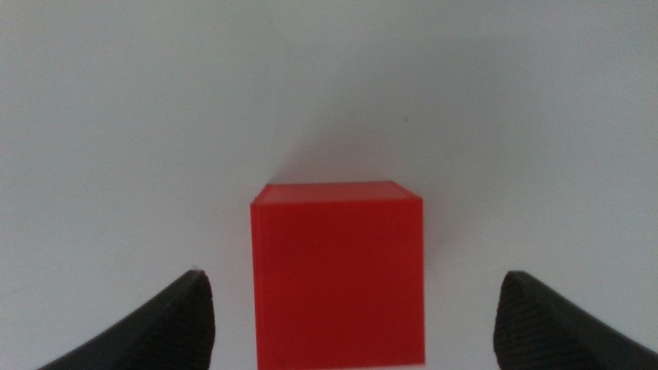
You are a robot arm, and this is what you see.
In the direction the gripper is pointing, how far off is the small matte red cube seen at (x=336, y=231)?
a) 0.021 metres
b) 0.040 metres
a

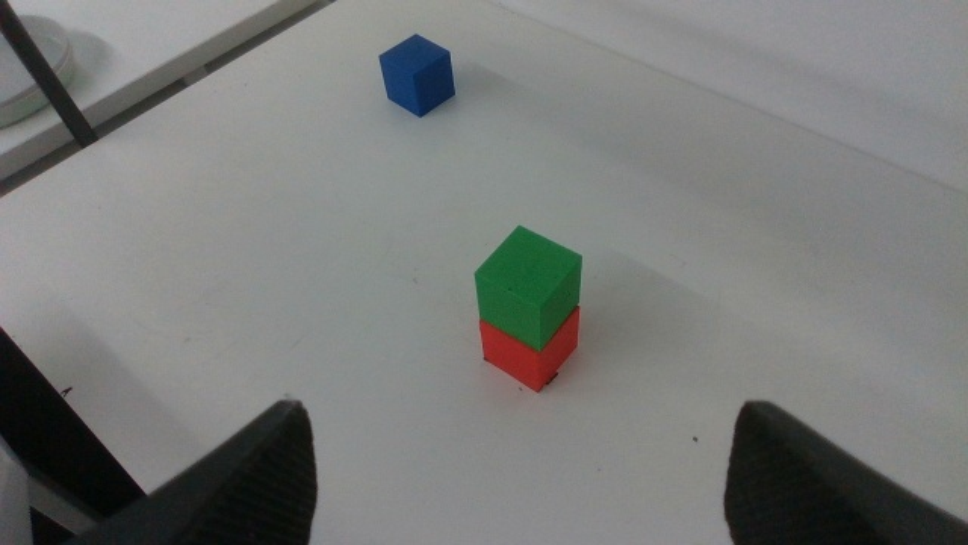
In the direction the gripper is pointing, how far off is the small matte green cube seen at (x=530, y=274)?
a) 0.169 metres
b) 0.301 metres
b

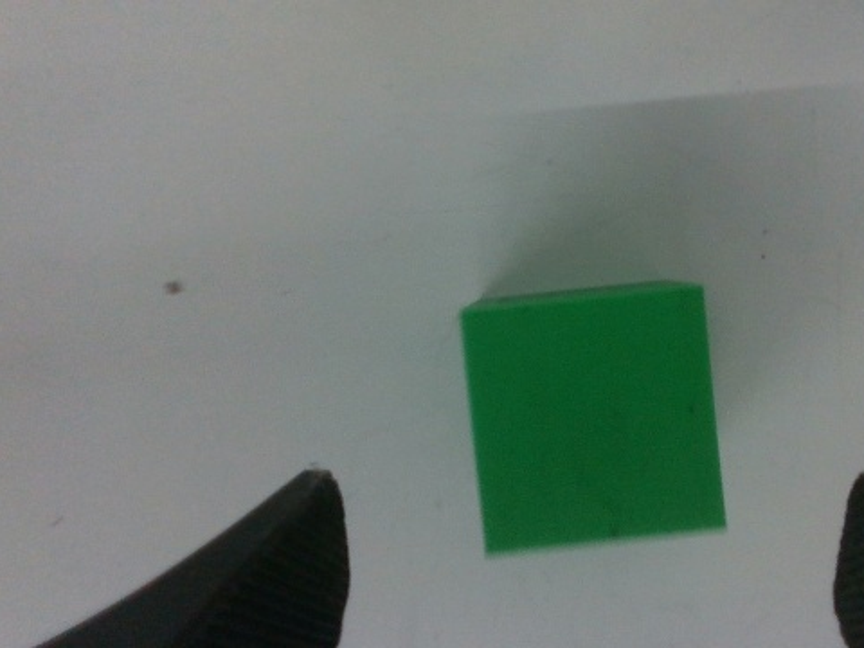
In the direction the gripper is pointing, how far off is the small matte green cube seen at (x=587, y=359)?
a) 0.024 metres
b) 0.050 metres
b

